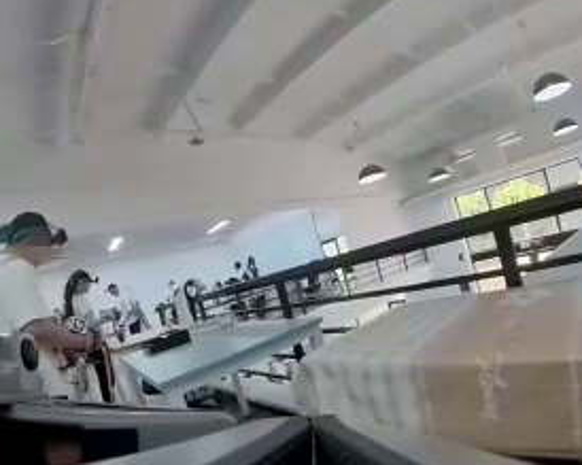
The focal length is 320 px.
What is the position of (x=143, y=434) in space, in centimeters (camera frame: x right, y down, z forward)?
(-5.8, 7.6, 10.4)

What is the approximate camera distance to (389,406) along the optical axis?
0.693 metres

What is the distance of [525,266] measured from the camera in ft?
3.242

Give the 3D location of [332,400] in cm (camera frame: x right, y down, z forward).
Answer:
(11.6, 48.1, 84.2)

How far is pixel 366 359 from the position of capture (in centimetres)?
75.1

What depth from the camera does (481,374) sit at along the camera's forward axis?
20.48 inches

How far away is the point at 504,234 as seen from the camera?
3.401 feet

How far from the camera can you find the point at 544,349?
1.527 ft

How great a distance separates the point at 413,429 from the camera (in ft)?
2.112

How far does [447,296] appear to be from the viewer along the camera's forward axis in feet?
3.739

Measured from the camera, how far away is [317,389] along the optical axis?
34.87 inches

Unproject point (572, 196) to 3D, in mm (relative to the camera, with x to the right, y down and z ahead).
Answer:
(900, -135, 827)
